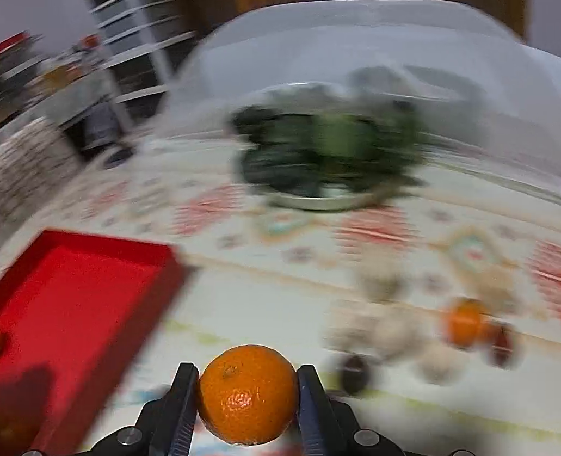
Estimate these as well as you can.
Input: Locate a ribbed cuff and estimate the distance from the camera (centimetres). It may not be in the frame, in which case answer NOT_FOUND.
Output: NOT_FOUND
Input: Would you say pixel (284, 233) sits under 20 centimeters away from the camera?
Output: No.
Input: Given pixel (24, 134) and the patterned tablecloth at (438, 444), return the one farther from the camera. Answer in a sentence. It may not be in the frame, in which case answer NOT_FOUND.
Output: Of pixel (24, 134) and the patterned tablecloth at (438, 444), the one farther from the camera is pixel (24, 134).
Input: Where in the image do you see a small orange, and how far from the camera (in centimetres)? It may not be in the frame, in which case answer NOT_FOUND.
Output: (464, 321), 18.3 centimeters
